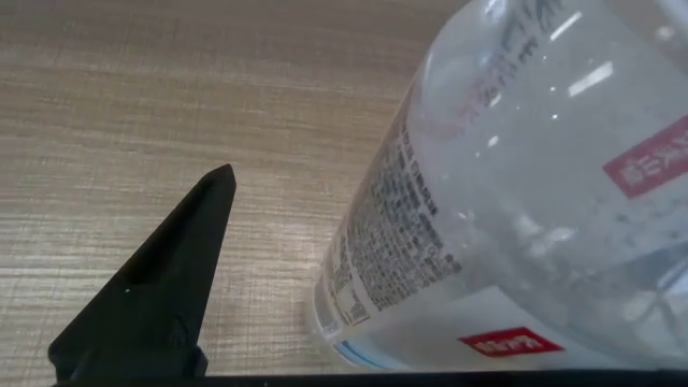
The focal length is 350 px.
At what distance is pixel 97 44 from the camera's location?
0.213m

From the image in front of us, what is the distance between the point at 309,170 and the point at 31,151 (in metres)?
0.142

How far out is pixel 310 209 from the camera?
7.74 inches

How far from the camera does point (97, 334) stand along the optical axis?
65 mm

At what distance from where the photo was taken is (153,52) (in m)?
0.220

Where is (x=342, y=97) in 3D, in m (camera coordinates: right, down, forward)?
(-0.001, -0.063, 0.237)

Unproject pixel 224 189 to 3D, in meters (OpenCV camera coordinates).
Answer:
(-0.036, 0.000, 0.106)

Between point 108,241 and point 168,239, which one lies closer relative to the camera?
point 168,239

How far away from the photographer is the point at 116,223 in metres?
0.171

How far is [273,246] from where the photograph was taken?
183 mm

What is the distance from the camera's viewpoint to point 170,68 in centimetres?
21.7

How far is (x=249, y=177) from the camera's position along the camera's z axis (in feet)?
0.646

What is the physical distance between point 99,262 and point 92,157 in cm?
5.8

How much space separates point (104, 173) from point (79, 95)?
5.4 cm

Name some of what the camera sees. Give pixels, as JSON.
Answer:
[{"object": "clear plastic bottle", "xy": [505, 194]}]

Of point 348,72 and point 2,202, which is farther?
point 348,72

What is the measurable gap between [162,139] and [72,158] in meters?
0.044

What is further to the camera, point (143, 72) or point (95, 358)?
point (143, 72)
